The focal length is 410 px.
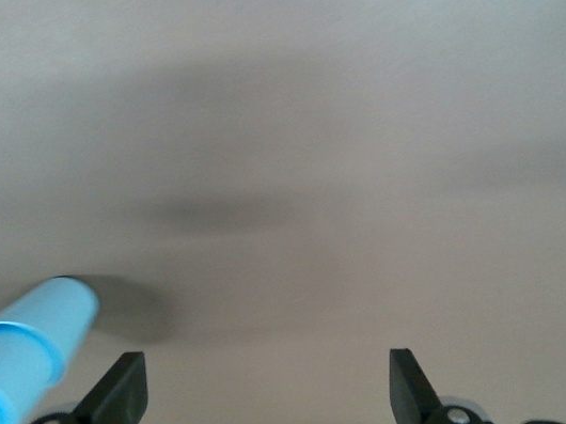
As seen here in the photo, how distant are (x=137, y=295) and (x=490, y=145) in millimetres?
357

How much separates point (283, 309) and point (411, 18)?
0.283 meters

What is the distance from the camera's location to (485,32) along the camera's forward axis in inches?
11.69

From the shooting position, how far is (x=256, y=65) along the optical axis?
31.9cm

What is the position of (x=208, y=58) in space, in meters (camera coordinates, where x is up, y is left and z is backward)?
(0.119, 0.057, -0.320)

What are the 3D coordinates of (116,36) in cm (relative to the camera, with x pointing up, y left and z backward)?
(13.5, 12.8, -31.8)

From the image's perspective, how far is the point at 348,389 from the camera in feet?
1.491

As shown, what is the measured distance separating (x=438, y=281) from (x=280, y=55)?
251 millimetres

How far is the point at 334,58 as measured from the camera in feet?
1.025

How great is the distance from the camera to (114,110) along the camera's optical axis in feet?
1.123

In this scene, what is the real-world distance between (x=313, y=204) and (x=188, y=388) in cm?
26.6

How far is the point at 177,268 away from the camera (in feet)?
1.323

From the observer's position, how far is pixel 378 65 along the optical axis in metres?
0.312

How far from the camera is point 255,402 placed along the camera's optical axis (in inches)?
18.59

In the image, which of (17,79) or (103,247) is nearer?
(17,79)

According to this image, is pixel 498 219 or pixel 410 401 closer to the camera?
pixel 410 401

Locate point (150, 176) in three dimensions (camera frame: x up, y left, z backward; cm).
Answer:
(3.1, 11.6, -36.5)

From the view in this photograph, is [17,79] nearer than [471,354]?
Yes

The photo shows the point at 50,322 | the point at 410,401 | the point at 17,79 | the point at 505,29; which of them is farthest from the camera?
the point at 50,322

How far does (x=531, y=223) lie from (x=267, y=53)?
0.270m

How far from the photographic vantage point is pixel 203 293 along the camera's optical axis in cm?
41.4

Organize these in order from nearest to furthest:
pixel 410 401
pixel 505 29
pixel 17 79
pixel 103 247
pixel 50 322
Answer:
1. pixel 410 401
2. pixel 505 29
3. pixel 17 79
4. pixel 50 322
5. pixel 103 247

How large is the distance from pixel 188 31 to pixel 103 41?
0.223 ft
